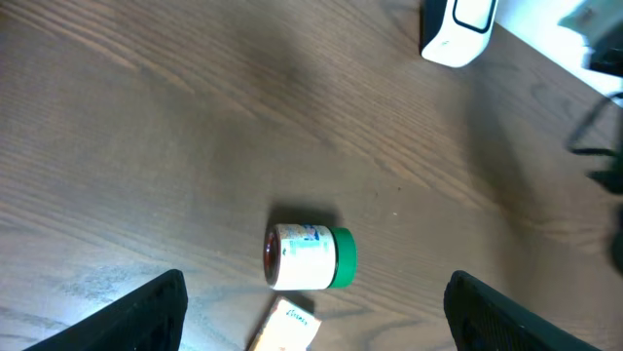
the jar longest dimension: 3.9 inches
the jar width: 2.5 inches
